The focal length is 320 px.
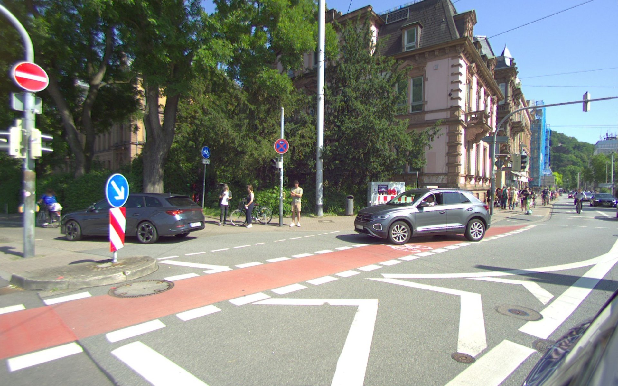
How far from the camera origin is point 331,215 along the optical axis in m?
16.3

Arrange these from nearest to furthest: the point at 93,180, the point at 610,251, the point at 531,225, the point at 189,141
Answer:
the point at 610,251 → the point at 531,225 → the point at 93,180 → the point at 189,141

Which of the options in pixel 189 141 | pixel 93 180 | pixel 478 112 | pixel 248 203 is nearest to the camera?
pixel 248 203

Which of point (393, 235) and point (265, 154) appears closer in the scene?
point (393, 235)

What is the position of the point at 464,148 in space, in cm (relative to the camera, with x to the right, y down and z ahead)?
(1023, -256, 2051)

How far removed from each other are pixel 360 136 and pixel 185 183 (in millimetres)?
10788

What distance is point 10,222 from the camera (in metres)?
17.4

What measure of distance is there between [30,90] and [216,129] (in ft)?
29.3

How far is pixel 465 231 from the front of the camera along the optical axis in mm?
9440

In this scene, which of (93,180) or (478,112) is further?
(478,112)

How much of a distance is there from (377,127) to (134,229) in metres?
10.1

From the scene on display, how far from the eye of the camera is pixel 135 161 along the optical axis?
61.3ft

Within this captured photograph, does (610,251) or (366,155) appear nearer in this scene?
(610,251)

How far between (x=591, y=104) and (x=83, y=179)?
1062 inches

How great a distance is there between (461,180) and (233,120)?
13910 millimetres

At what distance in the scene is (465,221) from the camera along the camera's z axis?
30.7 ft

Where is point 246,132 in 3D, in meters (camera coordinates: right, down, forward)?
(-2.90, -2.75, 15.95)

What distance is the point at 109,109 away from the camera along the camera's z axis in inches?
985

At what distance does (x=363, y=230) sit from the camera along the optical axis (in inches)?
371

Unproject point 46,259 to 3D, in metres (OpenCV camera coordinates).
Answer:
(-5.77, 1.50, 7.14)

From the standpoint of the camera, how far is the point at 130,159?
18945 millimetres

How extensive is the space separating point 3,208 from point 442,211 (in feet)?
95.1

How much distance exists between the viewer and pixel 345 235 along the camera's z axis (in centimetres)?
1083
